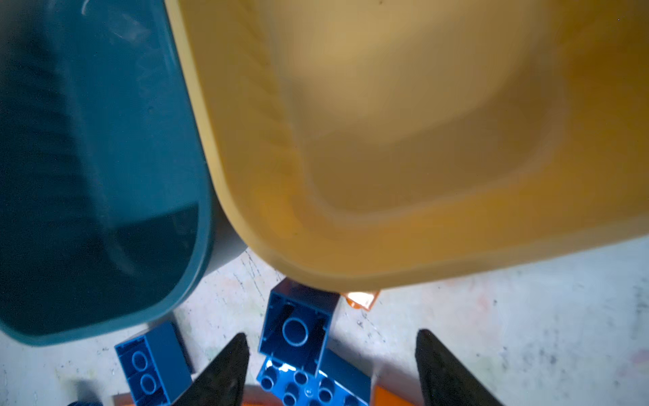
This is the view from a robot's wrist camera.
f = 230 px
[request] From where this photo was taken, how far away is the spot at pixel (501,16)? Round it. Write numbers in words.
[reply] eleven centimetres
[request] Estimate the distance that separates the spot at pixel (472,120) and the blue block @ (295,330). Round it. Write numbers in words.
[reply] fourteen centimetres
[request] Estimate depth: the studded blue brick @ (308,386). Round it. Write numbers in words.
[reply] thirteen centimetres
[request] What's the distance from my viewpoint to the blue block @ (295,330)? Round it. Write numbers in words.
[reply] twelve centimetres
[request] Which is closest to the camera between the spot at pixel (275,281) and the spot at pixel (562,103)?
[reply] the spot at pixel (562,103)
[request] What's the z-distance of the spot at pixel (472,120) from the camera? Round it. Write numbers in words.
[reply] twelve centimetres
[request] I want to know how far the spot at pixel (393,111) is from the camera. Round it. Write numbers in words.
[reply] thirteen centimetres
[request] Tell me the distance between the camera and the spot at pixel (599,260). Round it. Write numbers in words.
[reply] eleven centimetres
